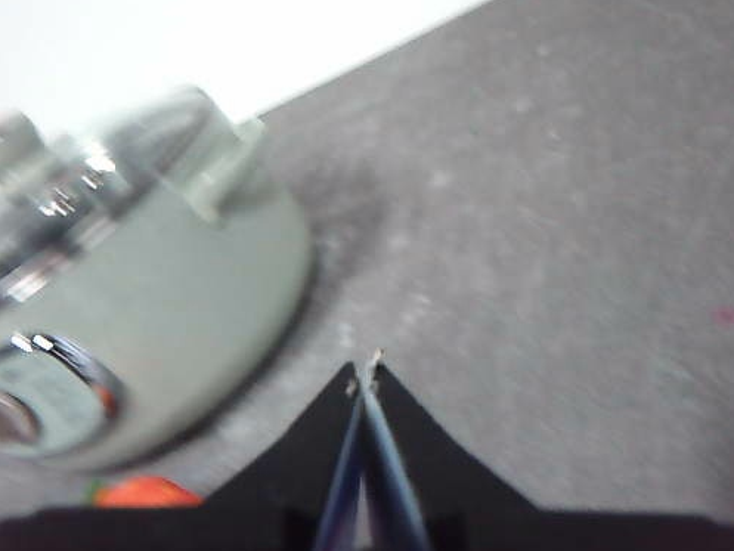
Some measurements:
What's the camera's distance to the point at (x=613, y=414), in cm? The camera is 26.8 cm from the point at (x=613, y=414).
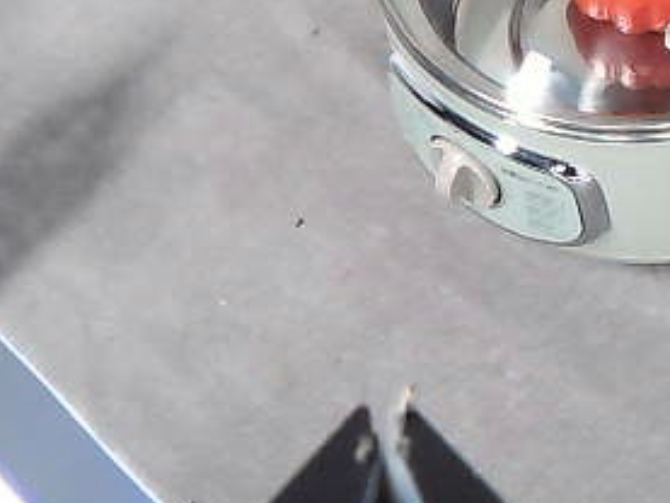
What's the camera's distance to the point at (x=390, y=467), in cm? The camera is 11.2 cm from the point at (x=390, y=467).
